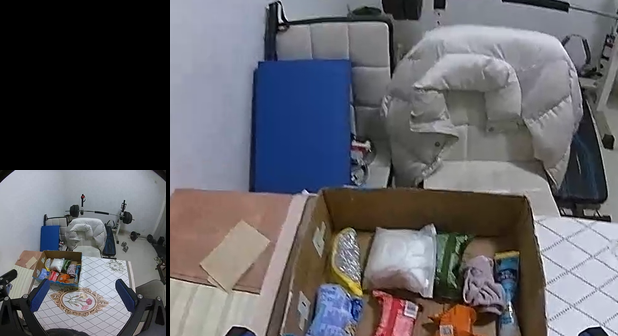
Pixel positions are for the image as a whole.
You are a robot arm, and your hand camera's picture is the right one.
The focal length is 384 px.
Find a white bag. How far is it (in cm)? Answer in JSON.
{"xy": [400, 258], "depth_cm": 56.0}
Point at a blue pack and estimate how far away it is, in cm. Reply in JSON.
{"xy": [331, 311], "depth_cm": 53.1}
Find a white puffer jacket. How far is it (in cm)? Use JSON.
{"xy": [475, 71], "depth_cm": 96.2}
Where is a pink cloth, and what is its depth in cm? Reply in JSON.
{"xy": [482, 285], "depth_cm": 54.5}
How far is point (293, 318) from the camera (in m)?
0.48
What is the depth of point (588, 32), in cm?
189.2
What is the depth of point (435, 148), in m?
1.12
